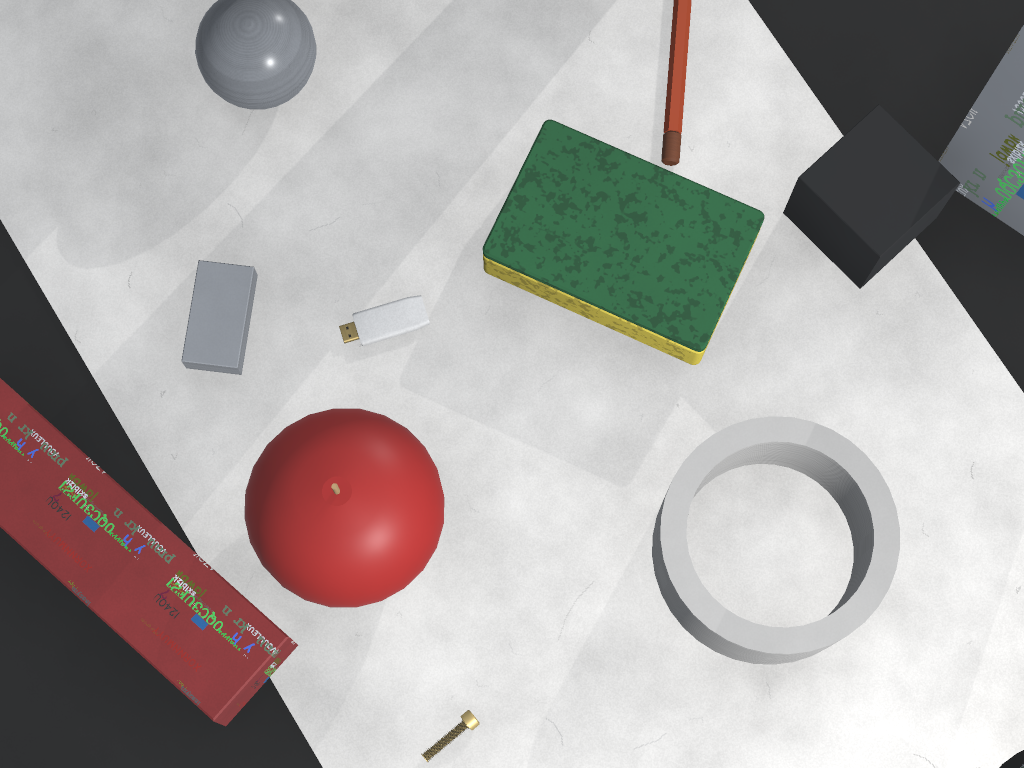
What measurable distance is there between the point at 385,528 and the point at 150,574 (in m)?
0.105

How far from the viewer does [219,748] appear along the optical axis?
80.9 centimetres

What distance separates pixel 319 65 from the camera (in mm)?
878

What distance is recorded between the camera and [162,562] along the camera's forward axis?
0.789 meters

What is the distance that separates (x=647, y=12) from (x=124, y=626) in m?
0.362

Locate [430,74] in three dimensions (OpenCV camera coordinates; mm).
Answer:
(-37, -141, 877)

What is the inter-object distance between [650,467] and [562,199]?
12.2 centimetres

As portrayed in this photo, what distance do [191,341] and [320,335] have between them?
0.056 meters

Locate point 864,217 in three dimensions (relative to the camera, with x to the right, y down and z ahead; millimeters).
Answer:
(148, -70, 811)

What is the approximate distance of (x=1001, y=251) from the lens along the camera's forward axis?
33.84 inches

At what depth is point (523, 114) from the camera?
0.873m

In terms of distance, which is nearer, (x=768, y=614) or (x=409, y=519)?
(x=409, y=519)

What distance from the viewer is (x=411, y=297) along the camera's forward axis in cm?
84.8

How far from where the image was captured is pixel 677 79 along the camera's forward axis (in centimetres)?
86.8

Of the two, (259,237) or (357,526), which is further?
(259,237)

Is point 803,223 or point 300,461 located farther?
point 803,223

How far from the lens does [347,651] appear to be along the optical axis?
2.681 ft

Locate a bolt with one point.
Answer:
(452, 734)

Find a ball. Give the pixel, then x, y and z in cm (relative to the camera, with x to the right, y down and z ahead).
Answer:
[255, 51], at (-11.0, -14.2, 82.6)
